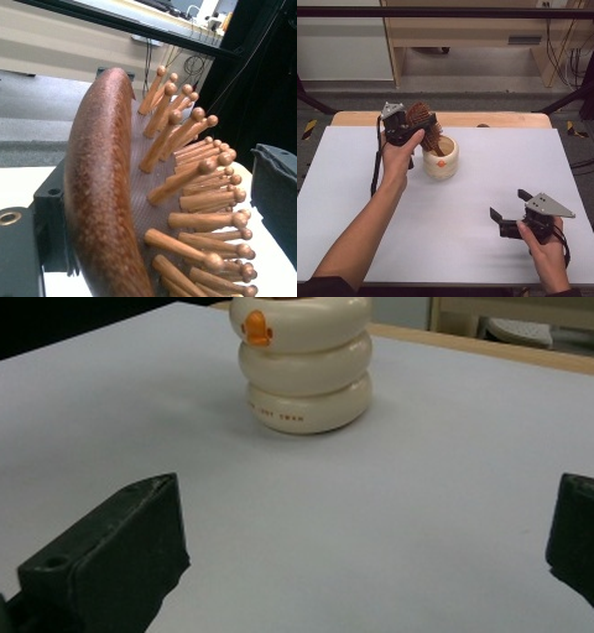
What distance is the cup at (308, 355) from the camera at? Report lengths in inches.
The distance between the camera and the cup at (308, 355) comes out to 10.4 inches.
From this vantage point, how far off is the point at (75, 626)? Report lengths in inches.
The point at (75, 626) has a depth from the camera of 2.5 inches.
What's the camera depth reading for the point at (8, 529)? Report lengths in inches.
In this image, the depth of the point at (8, 529) is roughly 10.2 inches.
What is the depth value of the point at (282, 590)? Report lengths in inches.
The depth of the point at (282, 590) is 7.8 inches.
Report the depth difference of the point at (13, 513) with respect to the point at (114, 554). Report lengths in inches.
The depth offset of the point at (13, 513) relative to the point at (114, 554) is 7.9 inches.
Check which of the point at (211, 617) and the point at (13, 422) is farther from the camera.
Between the point at (13, 422) and the point at (211, 617), the one that lies farther from the camera is the point at (13, 422).
